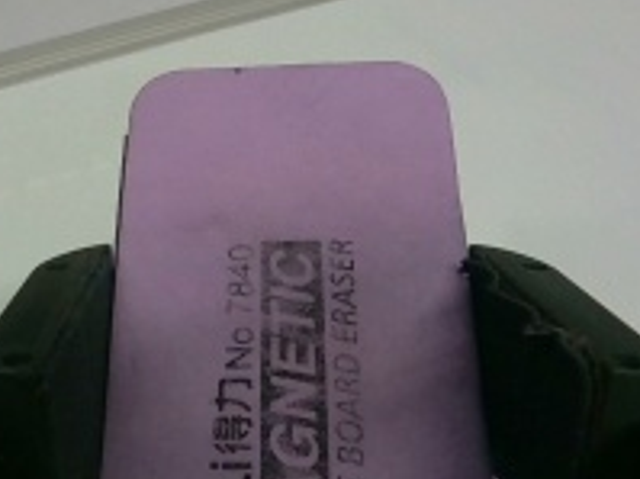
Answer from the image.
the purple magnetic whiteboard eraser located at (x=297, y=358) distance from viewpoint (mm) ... 86
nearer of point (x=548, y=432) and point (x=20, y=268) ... point (x=548, y=432)
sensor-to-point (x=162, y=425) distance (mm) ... 80
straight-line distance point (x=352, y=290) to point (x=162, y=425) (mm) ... 29
